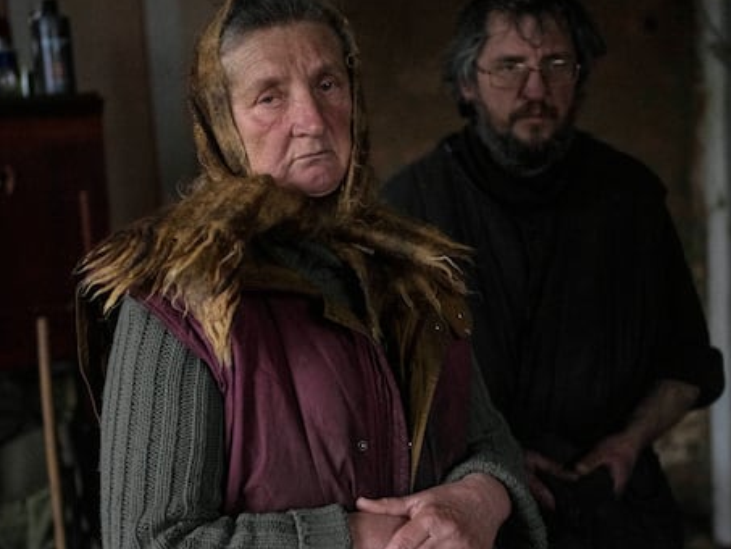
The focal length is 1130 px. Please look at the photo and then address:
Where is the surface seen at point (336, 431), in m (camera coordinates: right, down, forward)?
(-0.03, 0.17, 1.19)

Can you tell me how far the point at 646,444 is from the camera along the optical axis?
194cm

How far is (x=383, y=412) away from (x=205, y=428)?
0.68ft

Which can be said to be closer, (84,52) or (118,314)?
(118,314)

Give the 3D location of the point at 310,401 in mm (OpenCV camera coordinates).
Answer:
(-58, 133, 1183)

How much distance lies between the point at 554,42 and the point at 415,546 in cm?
107

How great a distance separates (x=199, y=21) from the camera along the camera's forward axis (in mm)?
3464

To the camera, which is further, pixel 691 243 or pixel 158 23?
pixel 691 243

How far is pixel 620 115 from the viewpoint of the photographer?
158 inches

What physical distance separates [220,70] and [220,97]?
31 mm

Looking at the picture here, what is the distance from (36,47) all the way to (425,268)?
77.8 inches

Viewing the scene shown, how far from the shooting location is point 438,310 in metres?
1.37

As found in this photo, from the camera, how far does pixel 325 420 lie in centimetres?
118

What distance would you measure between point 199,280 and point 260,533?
26 centimetres

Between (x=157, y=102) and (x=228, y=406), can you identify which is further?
(x=157, y=102)

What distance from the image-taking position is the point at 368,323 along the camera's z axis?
1.29 m

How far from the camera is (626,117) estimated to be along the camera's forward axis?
13.2ft

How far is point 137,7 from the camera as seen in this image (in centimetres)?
340

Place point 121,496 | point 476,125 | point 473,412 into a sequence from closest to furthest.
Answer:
point 121,496 < point 473,412 < point 476,125

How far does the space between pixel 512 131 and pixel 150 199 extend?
1804 mm

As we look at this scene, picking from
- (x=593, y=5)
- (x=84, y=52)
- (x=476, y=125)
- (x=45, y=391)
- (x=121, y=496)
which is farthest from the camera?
(x=593, y=5)

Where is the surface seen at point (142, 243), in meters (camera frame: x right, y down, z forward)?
(-0.24, -0.03, 1.22)

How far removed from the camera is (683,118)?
13.4ft
